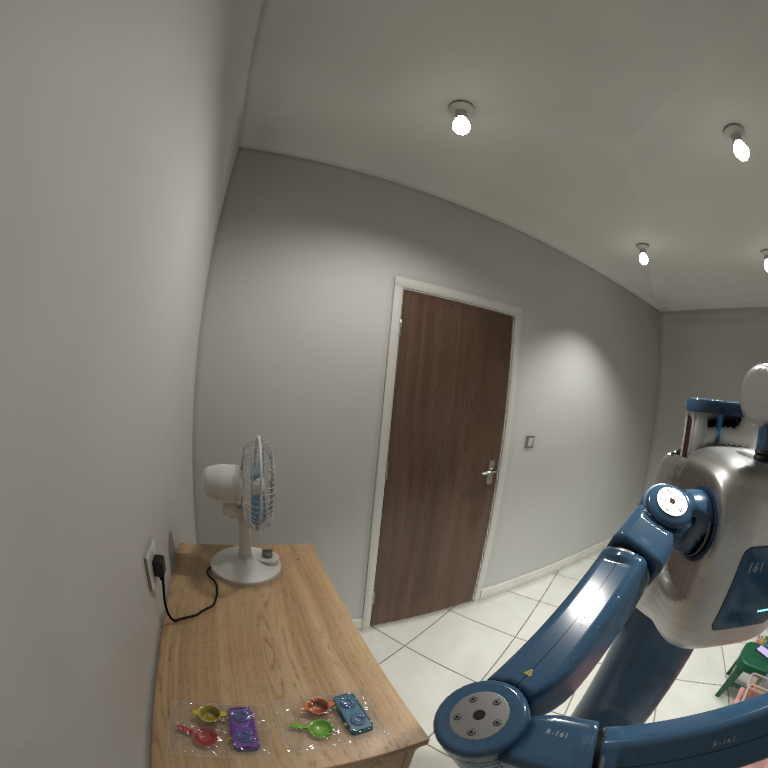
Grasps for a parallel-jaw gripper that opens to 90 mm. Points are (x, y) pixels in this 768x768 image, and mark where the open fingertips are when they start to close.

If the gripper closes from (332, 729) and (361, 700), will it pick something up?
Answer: No

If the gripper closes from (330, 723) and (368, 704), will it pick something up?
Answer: Yes

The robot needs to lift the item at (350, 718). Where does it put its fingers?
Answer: [[331, 721], [367, 708]]

